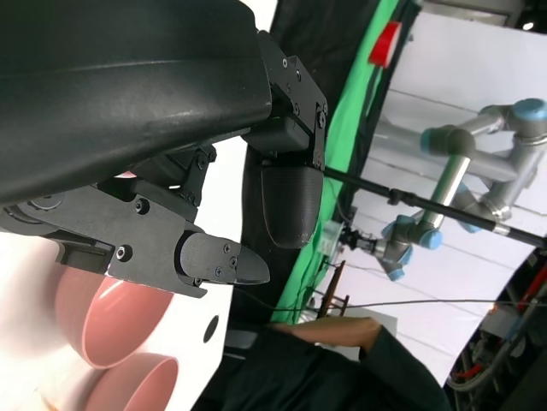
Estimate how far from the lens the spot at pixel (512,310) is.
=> about 324.8 centimetres
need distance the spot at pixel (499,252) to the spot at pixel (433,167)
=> about 57.9 centimetres
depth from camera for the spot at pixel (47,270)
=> about 26.3 centimetres
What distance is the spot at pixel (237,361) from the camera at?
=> about 90.3 centimetres
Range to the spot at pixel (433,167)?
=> about 184.0 centimetres
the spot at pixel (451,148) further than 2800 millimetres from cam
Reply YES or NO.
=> NO
